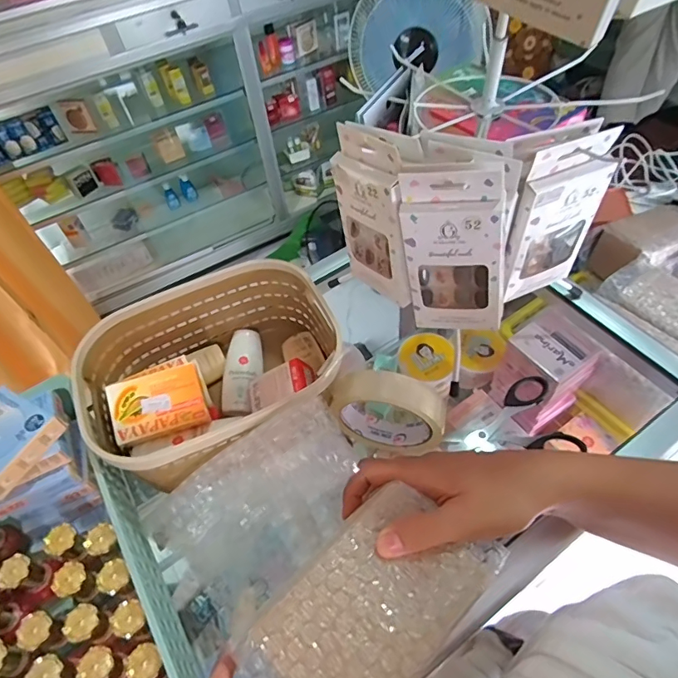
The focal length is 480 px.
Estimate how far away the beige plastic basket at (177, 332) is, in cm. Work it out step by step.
Edge pixels: (83, 440), (317, 289)
True size ≈ 25.5 cm
Size in the image = √((317 - 83)² + (440 - 289)²) = 278 px
Depth = focal length × true size / size in the image = 480 × 25.5 / 278 = 44.0 cm
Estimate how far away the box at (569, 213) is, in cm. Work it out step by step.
Edge pixels: (585, 136), (508, 302)
True size ≈ 14.0 cm
Size in the image = √((585 - 508)² + (302 - 136)²) = 183 px
Depth = focal length × true size / size in the image = 480 × 14.0 / 183 = 36.7 cm
